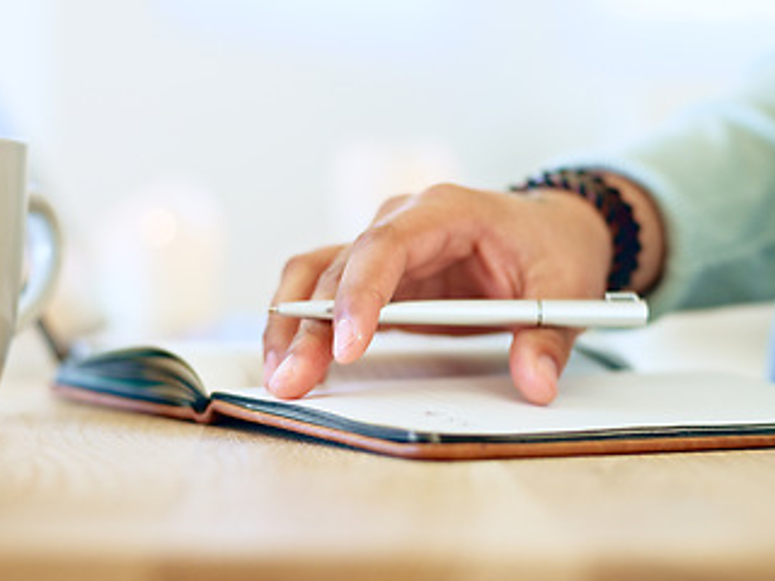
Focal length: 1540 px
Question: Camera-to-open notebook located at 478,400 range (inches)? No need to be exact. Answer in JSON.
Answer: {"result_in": 22}

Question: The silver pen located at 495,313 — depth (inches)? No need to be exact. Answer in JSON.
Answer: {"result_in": 22}

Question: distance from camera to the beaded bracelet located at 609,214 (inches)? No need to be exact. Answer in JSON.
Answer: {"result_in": 27}

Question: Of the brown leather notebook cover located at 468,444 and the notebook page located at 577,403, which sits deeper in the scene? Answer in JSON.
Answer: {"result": "notebook page"}

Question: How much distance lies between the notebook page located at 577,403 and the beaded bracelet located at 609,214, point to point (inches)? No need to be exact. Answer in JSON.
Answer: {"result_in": 6}

